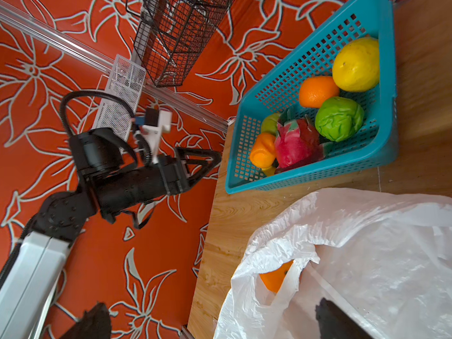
Which side of the image has the bag @ column 421, row 263 in it, left or right?
1. left
2. right
2
If the camera pans right, will the dragon fruit @ column 296, row 144 drift toward the middle of the frame?
1. yes
2. no
1
If the items were numbered upward starting from the bottom of the picture, which of the orange fruit @ column 320, row 88 or the dragon fruit @ column 296, row 144 gets the smaller number?
1. the dragon fruit
2. the orange fruit
1
From the camera's view, to sweep the orange fruit @ column 320, row 88 away from the gripper, do you sweep to the right?
1. yes
2. no
1
